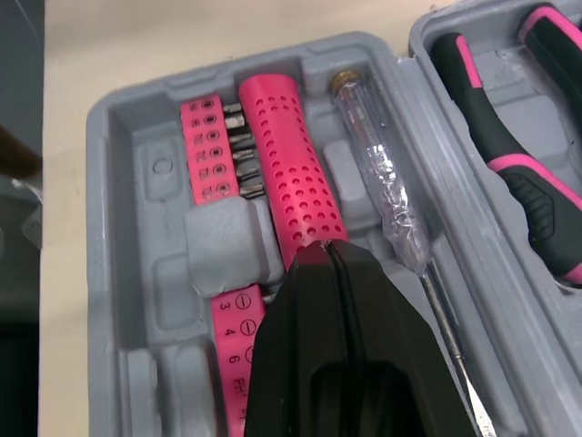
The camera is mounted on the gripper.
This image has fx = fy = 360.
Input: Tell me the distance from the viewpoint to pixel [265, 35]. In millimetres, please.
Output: 157 millimetres.
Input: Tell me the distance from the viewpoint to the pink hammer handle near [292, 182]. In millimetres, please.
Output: 113 millimetres.
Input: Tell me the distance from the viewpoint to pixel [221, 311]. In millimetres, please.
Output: 102 millimetres.
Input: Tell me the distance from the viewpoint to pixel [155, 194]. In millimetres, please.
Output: 125 millimetres.
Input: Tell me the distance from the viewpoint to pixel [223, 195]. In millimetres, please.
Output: 116 millimetres.
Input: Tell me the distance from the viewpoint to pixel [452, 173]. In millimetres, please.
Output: 108 millimetres.
